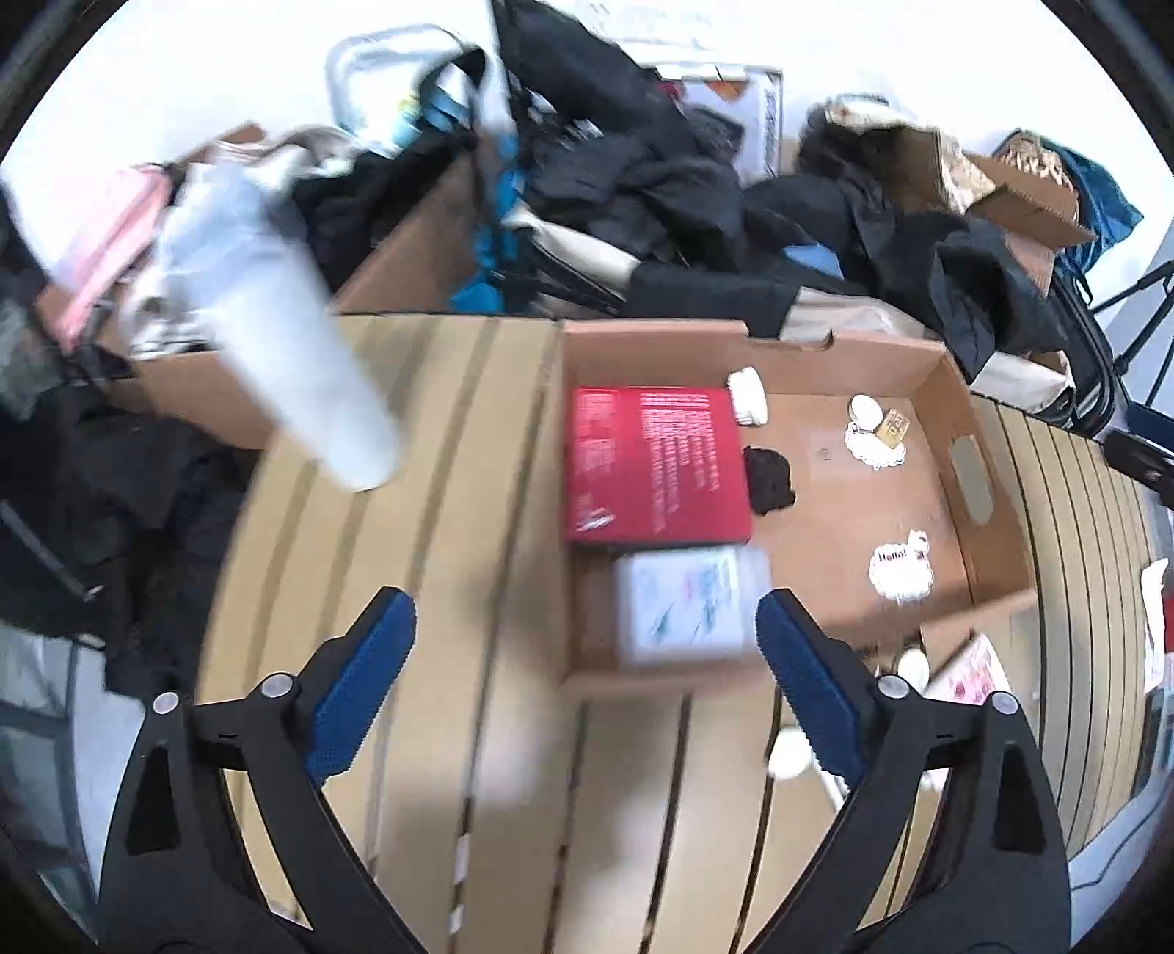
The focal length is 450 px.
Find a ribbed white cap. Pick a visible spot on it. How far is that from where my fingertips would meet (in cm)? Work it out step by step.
Where the fingertips would meet: at (582, 585), depth: about 13.1 cm
Ribbed white cap: at (748, 386), depth: about 29.4 cm
Ahead = object depth - fingertip depth = 29.4 - 13.1 = 16.3 cm
Right of the fingertips: about 11.4 cm
Down from the fingertips: about -9.0 cm
Total distance = sqrt(ahead^2 + right^2 + down^2) = sqrt(16.3^2 + 11.4^2 + (-9.0)^2) = 21.8 cm
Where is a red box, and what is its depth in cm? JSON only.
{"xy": [652, 464], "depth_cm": 26.1}
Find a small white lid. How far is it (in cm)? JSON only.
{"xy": [863, 407], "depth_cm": 30.8}
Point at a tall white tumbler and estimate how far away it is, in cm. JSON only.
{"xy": [294, 351], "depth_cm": 18.8}
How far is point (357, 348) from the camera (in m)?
0.368
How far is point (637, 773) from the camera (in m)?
0.213
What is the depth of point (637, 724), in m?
0.227
